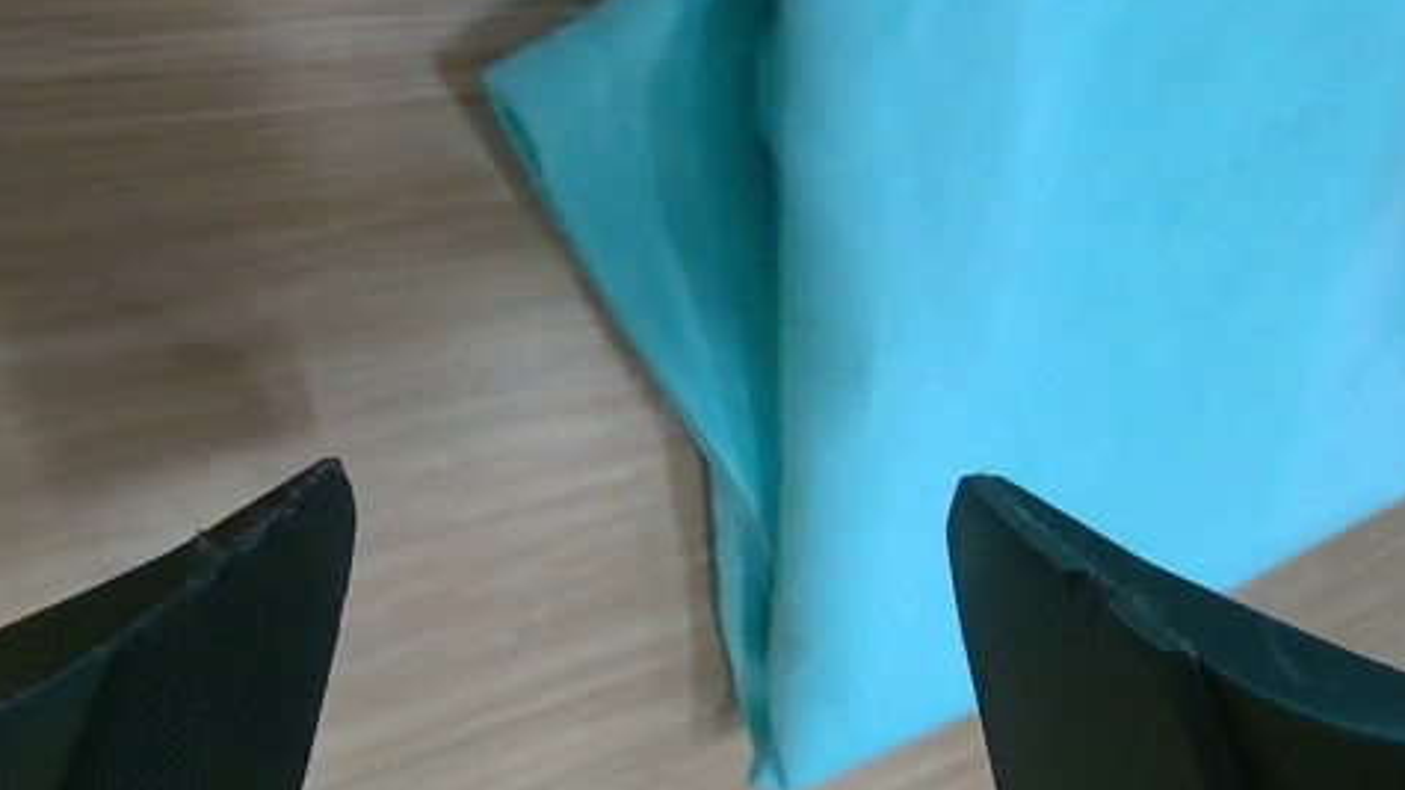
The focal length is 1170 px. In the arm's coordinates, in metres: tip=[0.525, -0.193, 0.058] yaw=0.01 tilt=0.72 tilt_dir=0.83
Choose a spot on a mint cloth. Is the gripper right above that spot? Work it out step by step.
Mint cloth: at (1107, 107)
Spot straight below the gripper: (543, 396)
Offset right in the picture ≈ 0.081 m
Offset up in the picture ≈ 0.041 m
Picture right, in the arm's axes = (cos(yaw), sin(yaw)) = (cos(0.01), sin(0.01)) = (1.000, 0.010)
Picture up, in the arm's axes = (-sin(yaw), cos(yaw)) = (-0.010, 1.000)
Move = offset right * picture right + offset up * picture up = 0.081 * (1.000, 0.010) + 0.041 * (-0.010, 1.000) = (0.081, 0.042) m
New position = tip + move = (0.525, -0.193) + (0.081, 0.042) = (0.606, -0.151) m
Distance to move = sqrt(0.081^2 + 0.042^2) = 0.091 m
Lined up (within 0.02 m)? 0.091 >= 0.02, so no
